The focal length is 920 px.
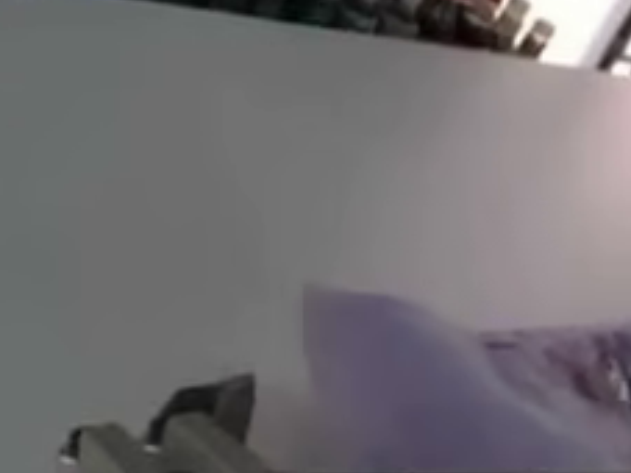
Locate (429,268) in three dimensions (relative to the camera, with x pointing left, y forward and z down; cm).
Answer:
(-4.6, 36.7, 1.2)

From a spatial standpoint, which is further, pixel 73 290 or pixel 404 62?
pixel 404 62

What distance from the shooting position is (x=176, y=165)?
1.131ft

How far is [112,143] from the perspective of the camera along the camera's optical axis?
0.34 m

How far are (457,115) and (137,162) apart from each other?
8.24 inches

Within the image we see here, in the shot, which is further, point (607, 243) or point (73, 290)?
point (607, 243)

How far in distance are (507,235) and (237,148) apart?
0.13m

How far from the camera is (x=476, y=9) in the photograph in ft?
4.21

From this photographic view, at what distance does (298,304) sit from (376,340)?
0.101 feet

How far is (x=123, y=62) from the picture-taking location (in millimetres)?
380

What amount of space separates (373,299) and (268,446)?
7.2 centimetres

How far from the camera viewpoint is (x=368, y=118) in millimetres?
439

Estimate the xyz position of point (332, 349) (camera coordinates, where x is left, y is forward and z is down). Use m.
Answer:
(-0.006, 0.302, 0.036)

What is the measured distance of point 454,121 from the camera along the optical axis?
0.48 metres

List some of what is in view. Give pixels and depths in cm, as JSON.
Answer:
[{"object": "shirt", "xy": [421, 374], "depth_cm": 29.5}]

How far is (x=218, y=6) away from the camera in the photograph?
104.9 cm

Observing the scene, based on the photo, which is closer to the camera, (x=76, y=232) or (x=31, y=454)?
(x=31, y=454)

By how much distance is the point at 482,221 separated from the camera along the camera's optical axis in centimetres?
41.5
